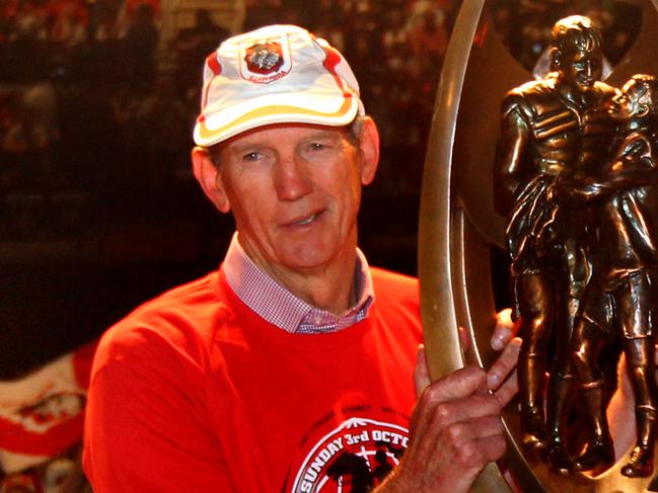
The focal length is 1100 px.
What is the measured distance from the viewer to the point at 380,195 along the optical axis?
6.84ft

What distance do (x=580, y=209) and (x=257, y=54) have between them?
0.52 metres

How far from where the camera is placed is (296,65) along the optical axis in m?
1.34

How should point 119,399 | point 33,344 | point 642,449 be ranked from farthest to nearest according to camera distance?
point 33,344 > point 119,399 > point 642,449

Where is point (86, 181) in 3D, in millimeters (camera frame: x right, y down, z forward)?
(-435, -117, 1971)

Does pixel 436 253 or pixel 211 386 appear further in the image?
pixel 211 386

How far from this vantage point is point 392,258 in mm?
2078

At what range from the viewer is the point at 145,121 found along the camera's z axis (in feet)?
6.54

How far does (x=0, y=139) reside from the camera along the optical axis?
1.99 metres

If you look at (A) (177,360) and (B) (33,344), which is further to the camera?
(B) (33,344)

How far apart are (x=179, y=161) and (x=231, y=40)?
0.66 meters

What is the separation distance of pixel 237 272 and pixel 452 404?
0.45 m

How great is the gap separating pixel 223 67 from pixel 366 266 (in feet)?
1.10

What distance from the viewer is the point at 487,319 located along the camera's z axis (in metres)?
1.12

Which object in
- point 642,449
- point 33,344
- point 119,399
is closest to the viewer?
point 642,449

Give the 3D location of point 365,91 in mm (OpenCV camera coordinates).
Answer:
(69, -292, 2066)

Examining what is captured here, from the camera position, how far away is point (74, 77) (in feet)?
6.51

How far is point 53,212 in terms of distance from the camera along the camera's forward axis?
197 cm

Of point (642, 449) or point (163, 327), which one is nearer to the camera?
point (642, 449)

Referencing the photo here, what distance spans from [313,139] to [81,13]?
34.0 inches

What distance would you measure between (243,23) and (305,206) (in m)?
0.82

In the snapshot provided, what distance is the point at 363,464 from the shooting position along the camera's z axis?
1.30 m

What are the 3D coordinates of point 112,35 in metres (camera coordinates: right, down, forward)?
(-0.39, -0.38, 1.99)
